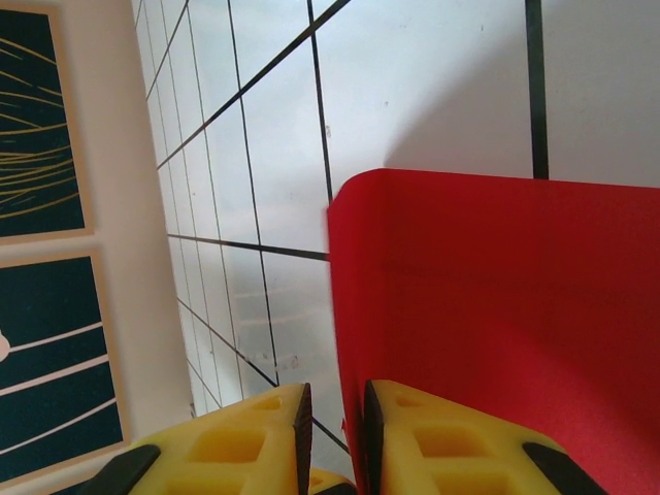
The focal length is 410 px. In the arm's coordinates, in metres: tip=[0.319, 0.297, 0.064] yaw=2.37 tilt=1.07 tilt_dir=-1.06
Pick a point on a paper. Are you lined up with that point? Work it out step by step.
Paper: pixel (495, 309)
Going straight down, the gripper lands at: (484, 352)
Error right in the image: about 0.002 m
Error up in the image: about 0.013 m
Image right, in the arm's axes = (cos(yaw), sin(yaw)) = (cos(2.37), sin(2.37)) = (-0.717, 0.697)
Image up, in the arm's axes = (-sin(yaw), cos(yaw)) = (-0.697, -0.717)
Move = error right * image right + error up * image up = 0.002 * (-0.717, 0.697) + 0.013 * (-0.697, -0.717) = (-0.010, -0.008) m
Target = tip + move = (0.319, 0.297) + (-0.010, -0.008) = (0.309, 0.289) m
Length of the move = sqrt((-0.010)^2 + (-0.008)^2) = 0.013 m
Lined up (within 0.02 m)? 0.013 < 0.02, so yes
